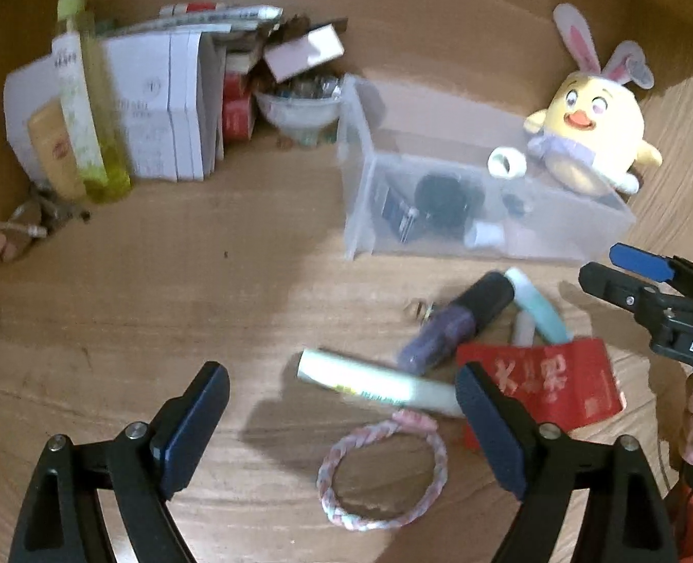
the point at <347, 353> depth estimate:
16.8 centimetres
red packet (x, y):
<539, 380>
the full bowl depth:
26.0 centimetres
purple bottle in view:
yes
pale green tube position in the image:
<374, 385>
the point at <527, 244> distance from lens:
21.8 centimetres
